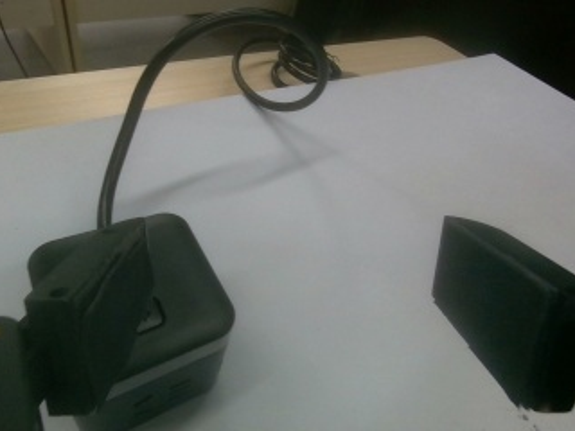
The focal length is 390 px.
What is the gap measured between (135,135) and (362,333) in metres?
0.198

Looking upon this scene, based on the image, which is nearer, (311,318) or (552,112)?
(311,318)

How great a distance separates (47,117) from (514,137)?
42.7cm

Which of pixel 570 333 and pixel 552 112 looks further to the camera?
pixel 552 112

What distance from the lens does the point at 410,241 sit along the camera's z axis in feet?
0.876

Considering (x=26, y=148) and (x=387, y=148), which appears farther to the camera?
(x=387, y=148)

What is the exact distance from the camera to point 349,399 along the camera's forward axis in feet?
0.608

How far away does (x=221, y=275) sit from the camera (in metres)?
0.212

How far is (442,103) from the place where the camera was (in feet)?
1.366

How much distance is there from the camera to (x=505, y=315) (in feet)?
0.243

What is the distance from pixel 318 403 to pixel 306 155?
0.180 m

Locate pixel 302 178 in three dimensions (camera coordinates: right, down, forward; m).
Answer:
(0.010, -0.026, 0.283)

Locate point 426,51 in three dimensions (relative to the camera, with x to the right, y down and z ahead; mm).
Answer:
(192, -228, 556)

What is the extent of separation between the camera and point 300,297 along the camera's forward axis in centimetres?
21.6

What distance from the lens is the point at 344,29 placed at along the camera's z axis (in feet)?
4.486

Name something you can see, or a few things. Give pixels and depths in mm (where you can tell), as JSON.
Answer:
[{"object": "grey cable", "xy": [126, 135]}, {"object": "coil", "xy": [283, 69], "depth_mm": 418}, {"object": "cube", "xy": [184, 277], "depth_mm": 139}]

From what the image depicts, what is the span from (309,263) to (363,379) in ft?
0.229

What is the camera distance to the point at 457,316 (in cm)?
8.7
